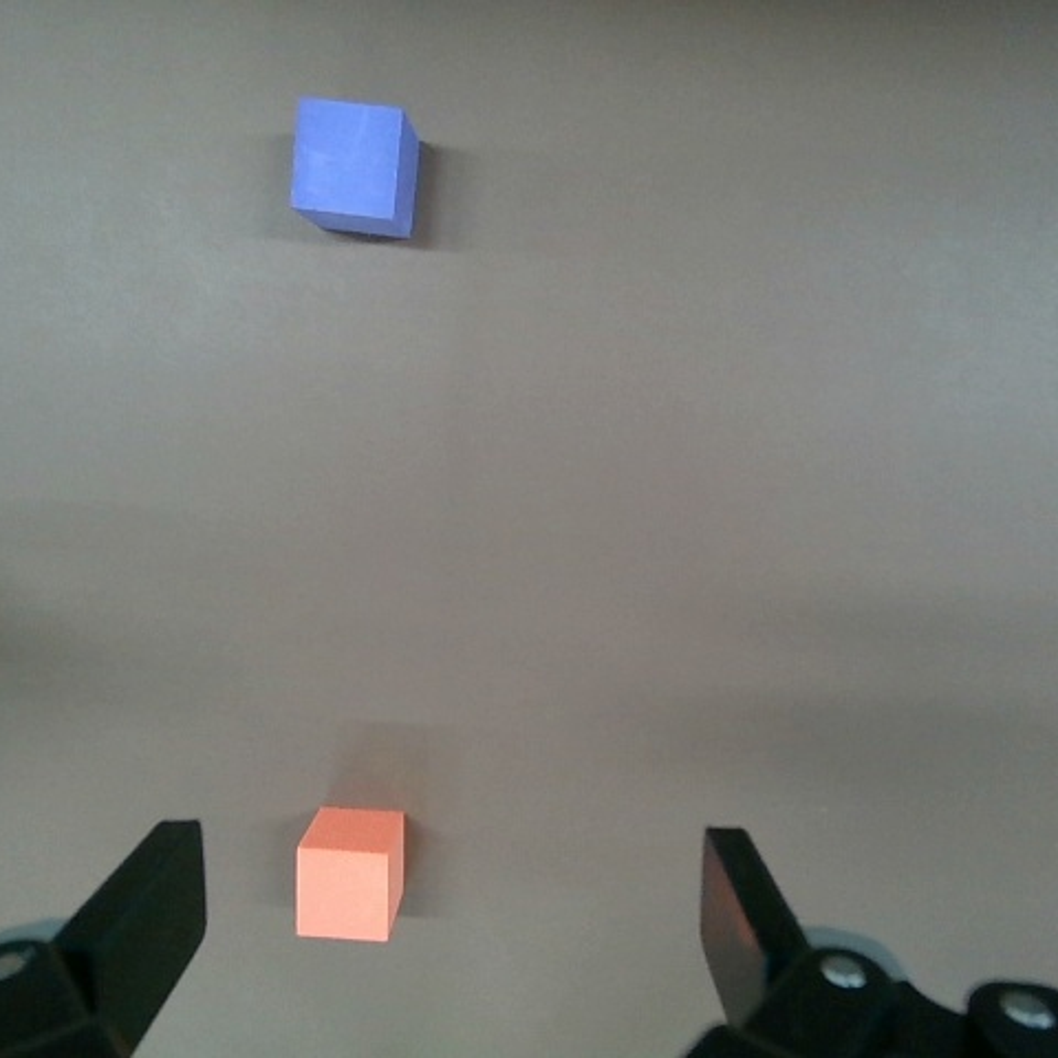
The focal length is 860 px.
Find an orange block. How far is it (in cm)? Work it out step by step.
Pixel: (353, 873)
Edges: (347, 939), (353, 807)
Size in the image = sqrt((353 - 347)**2 + (939 - 807)**2) = 132 px
Physical size ~ 8.5 cm
Distance = focal length * physical size / size in the image = 860 * 8.5 / 132 = 55.4 cm
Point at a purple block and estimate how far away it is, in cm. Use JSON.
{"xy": [353, 170], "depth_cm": 48.3}
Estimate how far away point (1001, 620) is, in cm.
56.8
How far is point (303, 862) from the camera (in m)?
0.550
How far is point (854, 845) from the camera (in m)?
0.596
